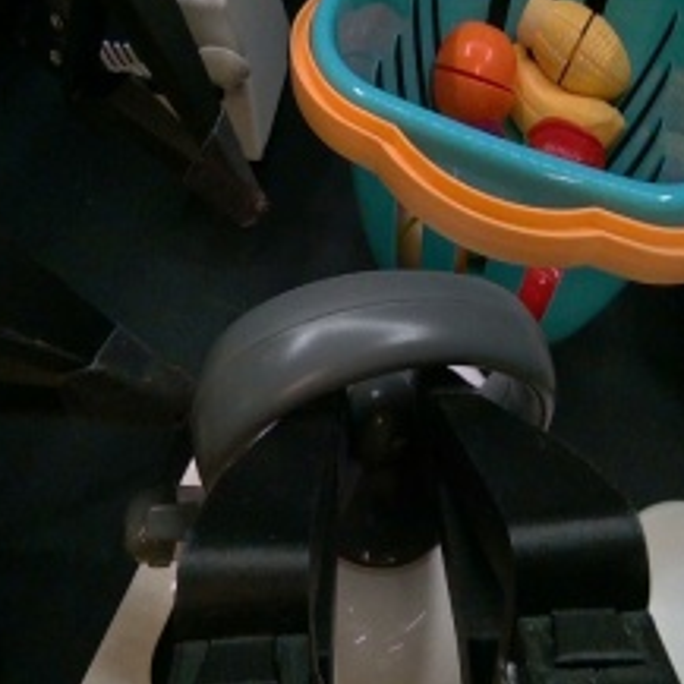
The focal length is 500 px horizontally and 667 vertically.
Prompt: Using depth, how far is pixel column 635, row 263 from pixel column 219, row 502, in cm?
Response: roughly 15.1 cm

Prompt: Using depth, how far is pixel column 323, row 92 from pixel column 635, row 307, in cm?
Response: roughly 22.1 cm

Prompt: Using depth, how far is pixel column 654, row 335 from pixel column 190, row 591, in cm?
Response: roughly 30.1 cm

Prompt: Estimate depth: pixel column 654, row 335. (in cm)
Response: Roughly 28.7 cm.

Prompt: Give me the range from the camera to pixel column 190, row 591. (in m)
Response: It's roughly 0.071 m from the lens.

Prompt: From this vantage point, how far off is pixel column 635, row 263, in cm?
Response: Depth: 16.5 cm.

